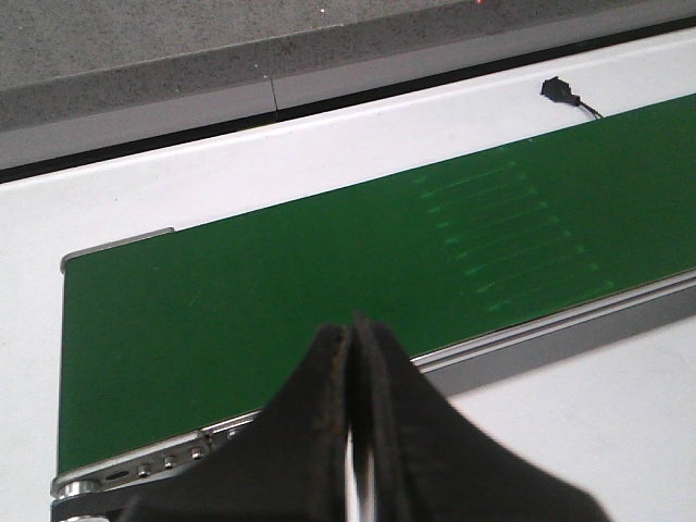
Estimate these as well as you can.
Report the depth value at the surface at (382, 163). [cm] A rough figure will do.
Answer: ~51 cm.
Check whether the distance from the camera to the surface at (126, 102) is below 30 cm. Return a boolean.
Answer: False
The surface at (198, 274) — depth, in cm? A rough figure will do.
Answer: ~36 cm.
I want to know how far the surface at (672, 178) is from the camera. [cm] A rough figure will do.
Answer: ~39 cm.
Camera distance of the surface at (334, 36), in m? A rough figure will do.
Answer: ~0.51 m.
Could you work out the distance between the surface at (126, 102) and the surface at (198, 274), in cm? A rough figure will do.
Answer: ~24 cm.
